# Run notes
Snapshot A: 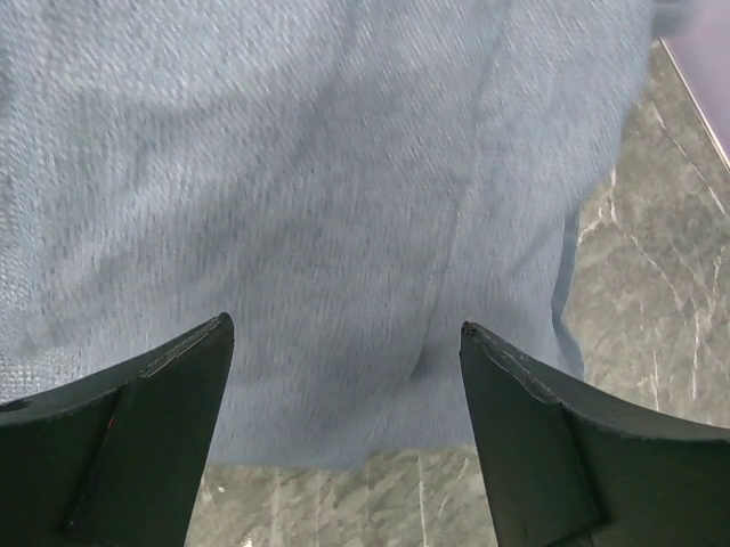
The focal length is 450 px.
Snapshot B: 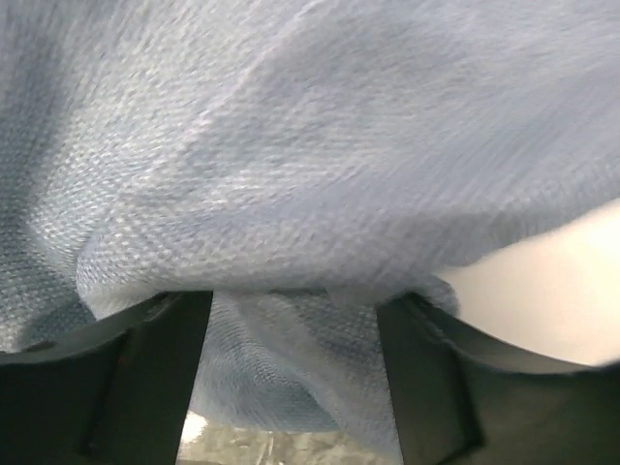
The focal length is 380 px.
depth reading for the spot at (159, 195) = 0.120 metres
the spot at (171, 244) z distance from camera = 0.113 metres
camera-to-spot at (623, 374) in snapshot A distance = 0.391 metres
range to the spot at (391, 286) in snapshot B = 0.116 metres
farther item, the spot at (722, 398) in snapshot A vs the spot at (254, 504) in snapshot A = the spot at (722, 398) in snapshot A
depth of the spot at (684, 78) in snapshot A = 0.509 metres
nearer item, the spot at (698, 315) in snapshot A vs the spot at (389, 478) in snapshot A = the spot at (389, 478) in snapshot A
